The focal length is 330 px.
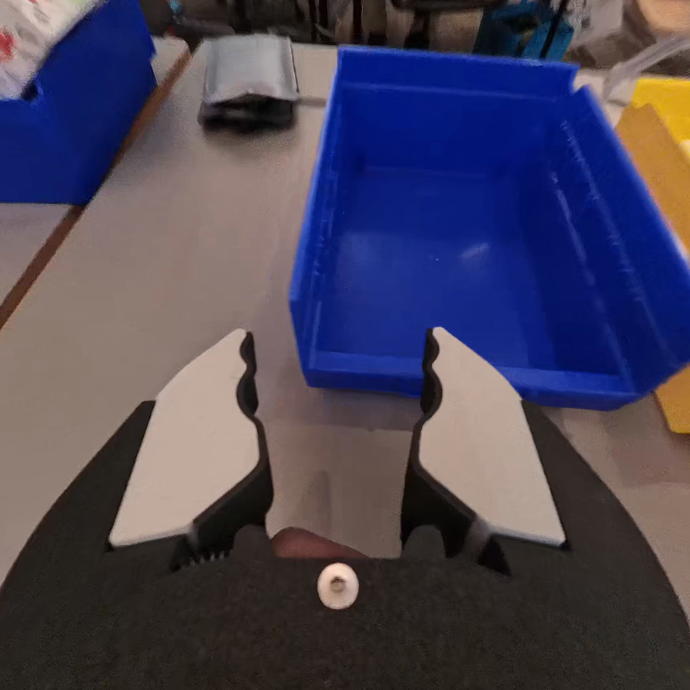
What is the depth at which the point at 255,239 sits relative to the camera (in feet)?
1.061

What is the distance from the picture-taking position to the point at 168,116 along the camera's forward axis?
42.4 centimetres

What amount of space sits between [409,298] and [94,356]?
0.256 m

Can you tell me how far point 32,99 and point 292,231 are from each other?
247 mm

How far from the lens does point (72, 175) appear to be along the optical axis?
1.081 feet

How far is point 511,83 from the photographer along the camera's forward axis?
12.26 inches

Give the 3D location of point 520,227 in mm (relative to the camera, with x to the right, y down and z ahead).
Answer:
(176, -118, 340)

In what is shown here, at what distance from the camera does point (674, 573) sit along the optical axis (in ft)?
0.647

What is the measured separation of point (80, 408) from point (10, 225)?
0.243m

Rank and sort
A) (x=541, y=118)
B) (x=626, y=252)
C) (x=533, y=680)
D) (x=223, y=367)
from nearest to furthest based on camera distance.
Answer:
(x=533, y=680)
(x=223, y=367)
(x=626, y=252)
(x=541, y=118)

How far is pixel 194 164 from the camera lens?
378 mm

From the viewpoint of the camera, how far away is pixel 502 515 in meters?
0.061

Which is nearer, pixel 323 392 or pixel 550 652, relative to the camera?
pixel 550 652

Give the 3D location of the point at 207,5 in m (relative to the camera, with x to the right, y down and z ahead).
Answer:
(-0.937, -2.303, 2.330)

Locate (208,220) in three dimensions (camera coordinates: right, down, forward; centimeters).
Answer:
(-13.6, -12.4, 33.4)

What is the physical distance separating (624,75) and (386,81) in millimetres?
353

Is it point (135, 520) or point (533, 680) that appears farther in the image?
point (135, 520)

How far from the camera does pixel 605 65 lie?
2041 millimetres

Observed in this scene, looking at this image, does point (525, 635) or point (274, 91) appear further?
point (274, 91)

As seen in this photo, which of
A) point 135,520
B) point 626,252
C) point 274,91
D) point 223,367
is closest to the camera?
point 135,520

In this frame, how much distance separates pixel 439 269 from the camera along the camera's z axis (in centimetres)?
31.1

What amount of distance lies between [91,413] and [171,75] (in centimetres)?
52.4
